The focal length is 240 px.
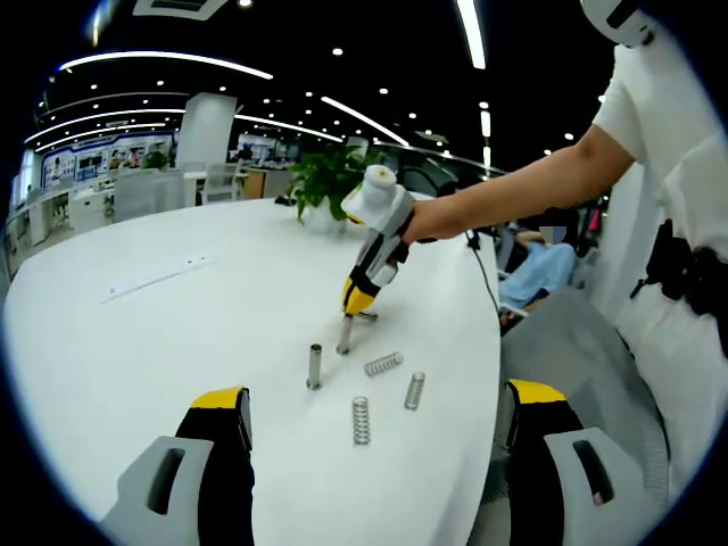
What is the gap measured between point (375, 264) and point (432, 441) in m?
0.227

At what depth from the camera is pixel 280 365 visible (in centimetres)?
25.8

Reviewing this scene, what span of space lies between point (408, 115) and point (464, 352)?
586.6 centimetres

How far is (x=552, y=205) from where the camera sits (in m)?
0.237

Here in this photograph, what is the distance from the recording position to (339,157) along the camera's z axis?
682 mm

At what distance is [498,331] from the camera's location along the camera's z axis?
0.432m

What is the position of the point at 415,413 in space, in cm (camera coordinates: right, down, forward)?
(4.7, 15.3, 23.5)

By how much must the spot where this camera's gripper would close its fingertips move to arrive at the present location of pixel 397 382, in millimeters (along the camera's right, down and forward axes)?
(26, 73, 160)

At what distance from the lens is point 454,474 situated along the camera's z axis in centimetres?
16.4

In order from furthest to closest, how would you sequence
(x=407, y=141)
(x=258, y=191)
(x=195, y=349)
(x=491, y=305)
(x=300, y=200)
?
(x=407, y=141), (x=258, y=191), (x=300, y=200), (x=491, y=305), (x=195, y=349)

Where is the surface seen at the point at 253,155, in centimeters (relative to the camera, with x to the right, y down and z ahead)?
(-320.4, -322.0, 525.1)

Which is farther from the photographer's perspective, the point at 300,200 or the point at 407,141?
the point at 407,141

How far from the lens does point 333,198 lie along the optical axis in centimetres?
68.9

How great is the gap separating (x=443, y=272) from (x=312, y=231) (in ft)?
1.440

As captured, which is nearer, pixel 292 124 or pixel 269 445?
pixel 269 445

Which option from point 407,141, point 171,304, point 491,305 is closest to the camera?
point 171,304

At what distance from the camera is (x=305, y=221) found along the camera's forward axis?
0.817 m

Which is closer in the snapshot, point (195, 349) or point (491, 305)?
point (195, 349)

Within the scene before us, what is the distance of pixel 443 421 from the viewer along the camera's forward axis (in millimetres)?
228

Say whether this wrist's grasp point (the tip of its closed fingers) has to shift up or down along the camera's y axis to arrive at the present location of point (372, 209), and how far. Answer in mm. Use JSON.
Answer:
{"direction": "up", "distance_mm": 139}

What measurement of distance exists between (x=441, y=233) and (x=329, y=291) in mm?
238

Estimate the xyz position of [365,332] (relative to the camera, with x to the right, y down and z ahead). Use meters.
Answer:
(-0.012, 0.085, 0.355)

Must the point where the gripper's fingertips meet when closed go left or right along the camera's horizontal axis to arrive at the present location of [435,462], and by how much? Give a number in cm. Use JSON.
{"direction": "right", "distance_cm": 5.7}

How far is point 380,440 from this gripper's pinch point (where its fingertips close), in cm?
13.1

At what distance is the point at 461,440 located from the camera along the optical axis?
0.204 metres

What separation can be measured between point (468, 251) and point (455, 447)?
35.53 inches

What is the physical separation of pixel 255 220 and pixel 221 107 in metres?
5.633
